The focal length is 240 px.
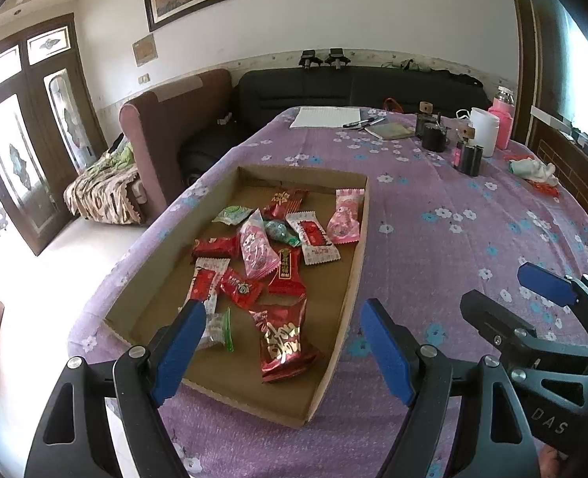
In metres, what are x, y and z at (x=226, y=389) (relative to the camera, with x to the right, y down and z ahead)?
(-0.052, 0.119, 0.160)

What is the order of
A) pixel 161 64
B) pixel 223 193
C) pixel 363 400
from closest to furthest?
pixel 363 400
pixel 223 193
pixel 161 64

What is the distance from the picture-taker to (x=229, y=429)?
0.425ft

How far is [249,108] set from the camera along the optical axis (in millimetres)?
1502

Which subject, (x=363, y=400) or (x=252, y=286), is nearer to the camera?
(x=363, y=400)

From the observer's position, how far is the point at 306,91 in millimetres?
1377

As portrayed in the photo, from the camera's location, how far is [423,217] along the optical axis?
295 millimetres

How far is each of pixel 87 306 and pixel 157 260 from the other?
12.6 cm

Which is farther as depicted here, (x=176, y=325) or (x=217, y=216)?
(x=217, y=216)

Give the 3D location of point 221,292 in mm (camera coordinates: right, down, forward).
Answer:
(-71, 53, 228)

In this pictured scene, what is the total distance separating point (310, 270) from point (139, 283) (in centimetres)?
17.9

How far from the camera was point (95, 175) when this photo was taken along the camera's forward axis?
1.588 meters

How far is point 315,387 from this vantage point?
160 mm

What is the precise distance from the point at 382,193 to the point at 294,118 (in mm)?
429

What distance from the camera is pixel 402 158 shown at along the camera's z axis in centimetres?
42.0

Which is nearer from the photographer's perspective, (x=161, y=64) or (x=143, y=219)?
(x=143, y=219)

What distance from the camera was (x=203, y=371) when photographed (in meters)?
0.170

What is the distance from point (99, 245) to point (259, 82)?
1721 millimetres

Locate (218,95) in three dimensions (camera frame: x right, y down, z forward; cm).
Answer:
(-53.1, -102.8, 145.7)

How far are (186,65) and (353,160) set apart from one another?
6.859ft

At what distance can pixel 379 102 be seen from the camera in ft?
4.192

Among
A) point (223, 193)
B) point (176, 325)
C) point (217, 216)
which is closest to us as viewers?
point (176, 325)

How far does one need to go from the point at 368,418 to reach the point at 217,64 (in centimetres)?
222.1
